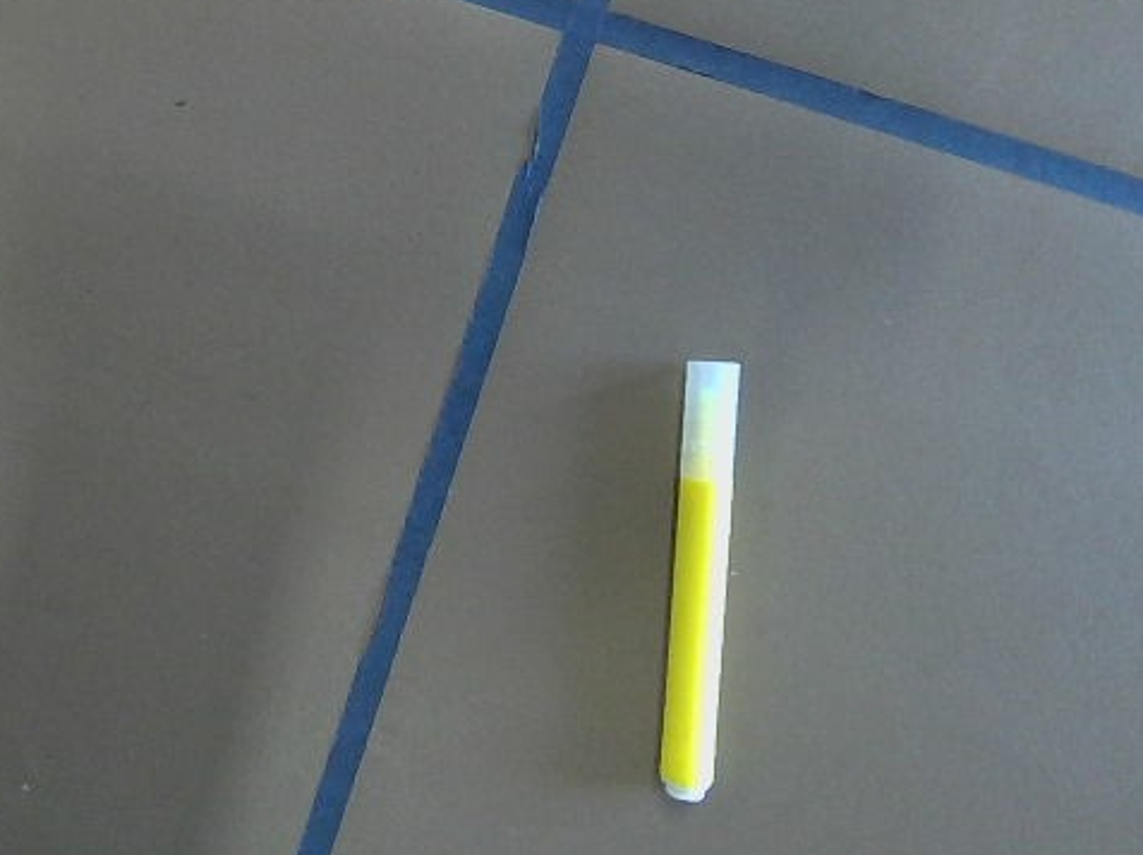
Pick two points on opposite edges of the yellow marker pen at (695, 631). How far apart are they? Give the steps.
Physical size ≈ 13.3 cm
Opposite edges: (685, 801), (712, 363)
Apparent size = sqrt((712 - 685)^2 + (801 - 363)^2) = 439 px
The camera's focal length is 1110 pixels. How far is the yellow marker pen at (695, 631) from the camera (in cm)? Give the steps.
Depth = focal length * physical size / apparent size = 1110 * 13.3 / 439 = 33.6 cm
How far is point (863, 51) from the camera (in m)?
0.33
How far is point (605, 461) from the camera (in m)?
0.34
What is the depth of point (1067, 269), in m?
0.33
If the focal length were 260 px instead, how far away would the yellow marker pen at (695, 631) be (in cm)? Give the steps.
Depth = focal length * physical size / apparent size = 260 * 13.3 / 439 = 7.9 cm
